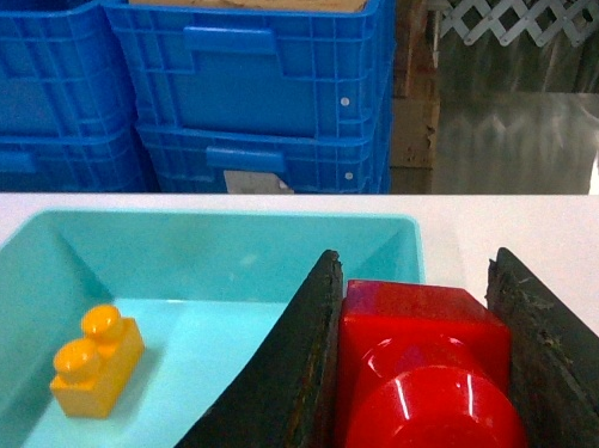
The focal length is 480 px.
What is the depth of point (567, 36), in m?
1.450
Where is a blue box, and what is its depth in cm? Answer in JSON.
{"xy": [266, 72], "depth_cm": 57.0}
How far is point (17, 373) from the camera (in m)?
0.365
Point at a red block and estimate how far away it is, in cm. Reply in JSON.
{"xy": [425, 351], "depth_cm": 7.8}
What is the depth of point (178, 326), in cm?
41.4
